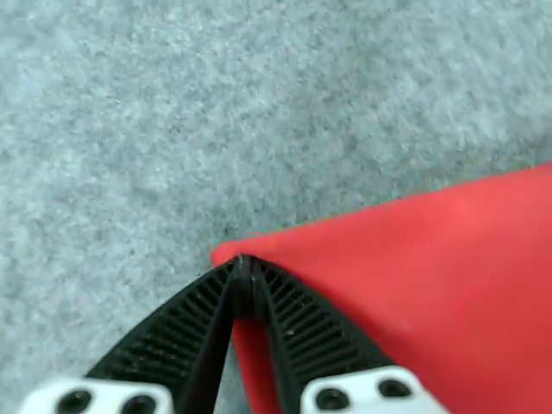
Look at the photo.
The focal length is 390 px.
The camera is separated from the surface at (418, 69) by 14.7 cm.
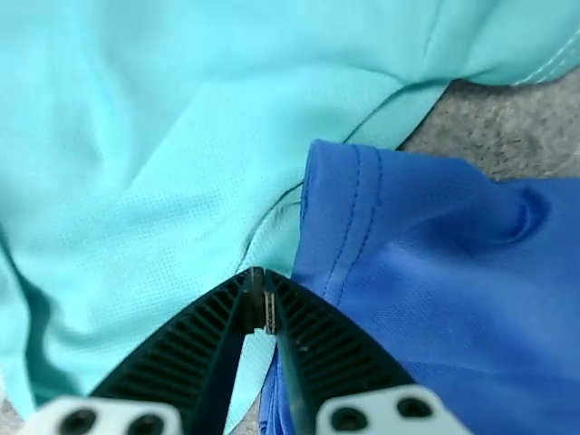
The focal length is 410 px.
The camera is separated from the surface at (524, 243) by 13.2 cm.
